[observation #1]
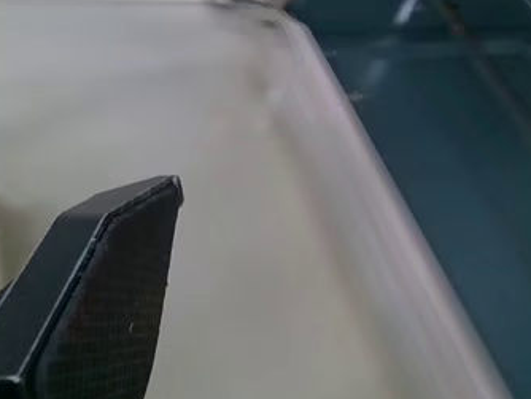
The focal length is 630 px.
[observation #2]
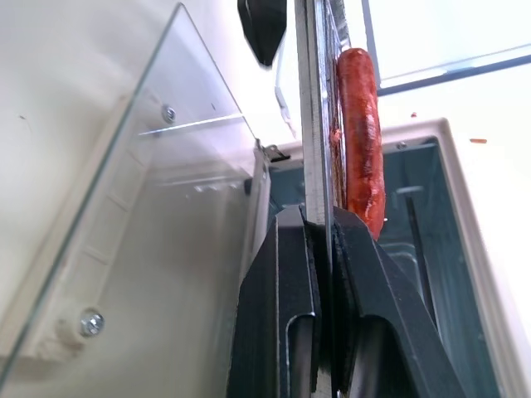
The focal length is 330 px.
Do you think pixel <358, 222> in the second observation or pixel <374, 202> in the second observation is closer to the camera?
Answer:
Pixel <358, 222> in the second observation.
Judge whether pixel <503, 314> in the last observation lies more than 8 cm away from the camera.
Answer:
Yep.
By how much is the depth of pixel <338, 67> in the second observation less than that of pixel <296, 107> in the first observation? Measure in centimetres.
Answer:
13.4 cm.
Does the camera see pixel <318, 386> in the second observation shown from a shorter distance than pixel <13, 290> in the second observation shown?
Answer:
Yep.
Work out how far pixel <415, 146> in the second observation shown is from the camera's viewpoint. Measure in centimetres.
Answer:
25.4 cm.
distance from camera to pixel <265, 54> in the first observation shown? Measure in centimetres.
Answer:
30.6 cm.
